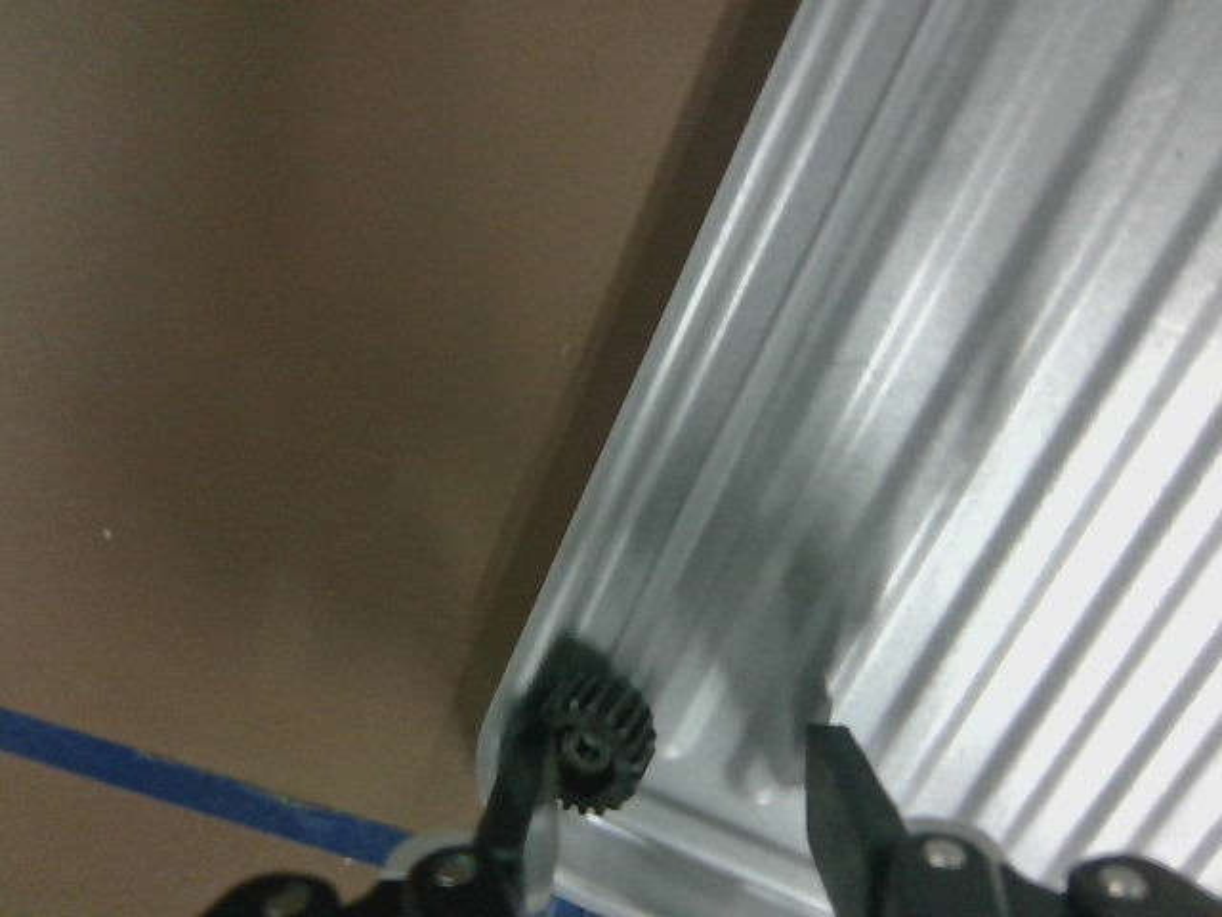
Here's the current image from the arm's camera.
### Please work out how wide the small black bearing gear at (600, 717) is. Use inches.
Probably around 0.7 inches.

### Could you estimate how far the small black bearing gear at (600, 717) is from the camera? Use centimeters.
Close to 14.8 centimeters.

